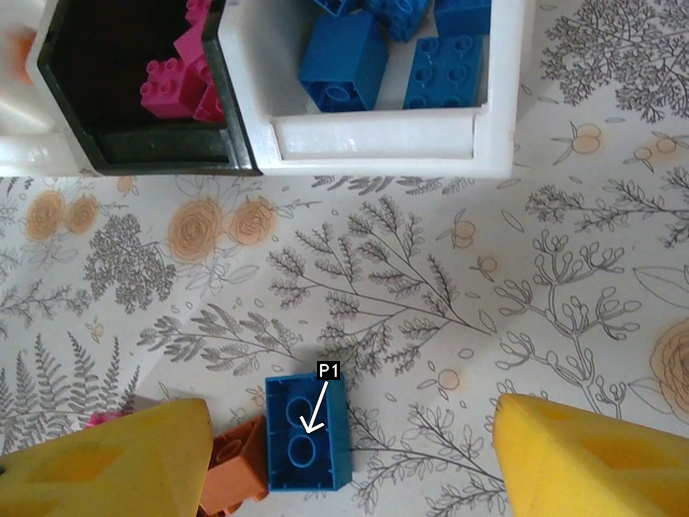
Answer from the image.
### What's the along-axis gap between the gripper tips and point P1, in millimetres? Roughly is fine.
65

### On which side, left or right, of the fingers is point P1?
left

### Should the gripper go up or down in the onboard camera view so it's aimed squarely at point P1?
down

